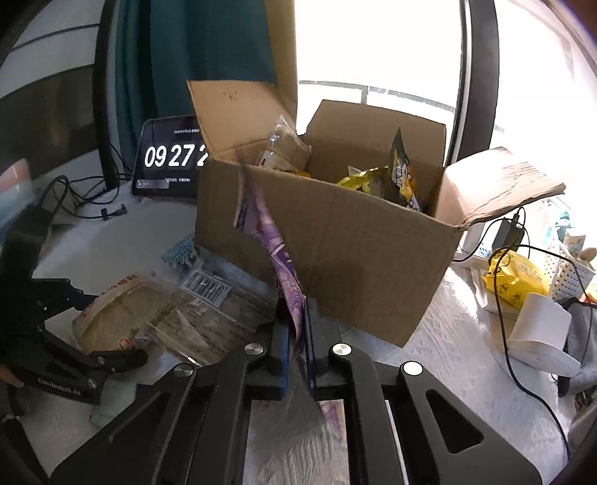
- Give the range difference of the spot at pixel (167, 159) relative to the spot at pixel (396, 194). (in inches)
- 5.7 inches
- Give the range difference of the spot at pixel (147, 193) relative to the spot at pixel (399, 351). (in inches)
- 7.7 inches
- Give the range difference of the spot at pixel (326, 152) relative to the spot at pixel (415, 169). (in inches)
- 2.4 inches
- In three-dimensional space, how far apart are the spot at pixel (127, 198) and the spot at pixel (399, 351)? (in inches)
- 22.0 inches
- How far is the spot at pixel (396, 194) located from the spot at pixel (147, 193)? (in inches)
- 17.4 inches
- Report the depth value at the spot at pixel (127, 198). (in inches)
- 15.7 inches
